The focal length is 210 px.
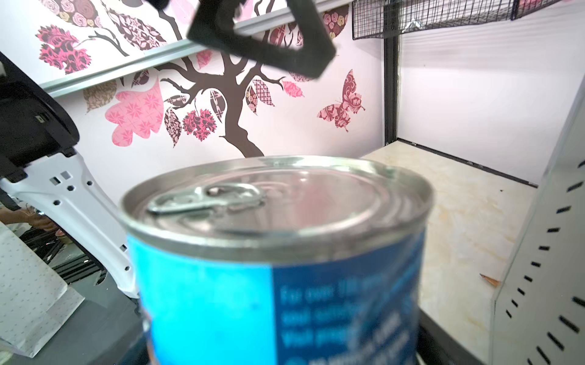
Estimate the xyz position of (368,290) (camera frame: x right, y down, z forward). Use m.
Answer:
(0.016, 0.020, 0.038)

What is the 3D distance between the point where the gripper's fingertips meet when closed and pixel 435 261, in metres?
0.402

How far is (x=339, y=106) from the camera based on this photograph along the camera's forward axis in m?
0.693

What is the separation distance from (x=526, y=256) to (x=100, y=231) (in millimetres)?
478

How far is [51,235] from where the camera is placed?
0.786 m

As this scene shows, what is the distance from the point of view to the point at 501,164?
517mm

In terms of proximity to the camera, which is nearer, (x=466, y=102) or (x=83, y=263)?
(x=466, y=102)

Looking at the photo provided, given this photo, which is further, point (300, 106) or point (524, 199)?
point (300, 106)

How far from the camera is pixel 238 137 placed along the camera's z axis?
0.616 meters

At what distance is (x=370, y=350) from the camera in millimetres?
40

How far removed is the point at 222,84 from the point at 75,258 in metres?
0.710

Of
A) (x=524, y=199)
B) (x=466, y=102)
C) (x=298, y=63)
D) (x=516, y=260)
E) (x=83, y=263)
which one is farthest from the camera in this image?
(x=83, y=263)

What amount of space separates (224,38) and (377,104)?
75.3 centimetres

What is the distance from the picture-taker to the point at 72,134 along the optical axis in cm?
24.5

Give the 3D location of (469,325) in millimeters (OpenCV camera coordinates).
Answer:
(262, 202, 289)

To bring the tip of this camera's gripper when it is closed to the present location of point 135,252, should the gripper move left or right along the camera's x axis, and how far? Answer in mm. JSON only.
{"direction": "left", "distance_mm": 31}

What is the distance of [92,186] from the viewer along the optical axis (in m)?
0.254

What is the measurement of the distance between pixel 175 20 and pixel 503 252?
78.4cm

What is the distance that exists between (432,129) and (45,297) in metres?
1.072

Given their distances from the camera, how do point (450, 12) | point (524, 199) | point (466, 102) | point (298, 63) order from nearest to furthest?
1. point (298, 63)
2. point (524, 199)
3. point (450, 12)
4. point (466, 102)

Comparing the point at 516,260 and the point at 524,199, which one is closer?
the point at 516,260

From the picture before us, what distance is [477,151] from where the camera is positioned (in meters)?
0.555

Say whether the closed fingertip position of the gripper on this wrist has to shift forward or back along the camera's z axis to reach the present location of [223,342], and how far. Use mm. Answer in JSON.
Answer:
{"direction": "back", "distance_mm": 59}

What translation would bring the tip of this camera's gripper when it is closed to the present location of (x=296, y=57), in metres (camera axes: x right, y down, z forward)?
(0.007, -0.101, 0.003)

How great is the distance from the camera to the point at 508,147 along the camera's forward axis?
1.622 feet

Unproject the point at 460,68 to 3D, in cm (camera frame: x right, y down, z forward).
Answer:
(45.7, -25.2, 53.0)

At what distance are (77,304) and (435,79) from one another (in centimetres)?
109.4
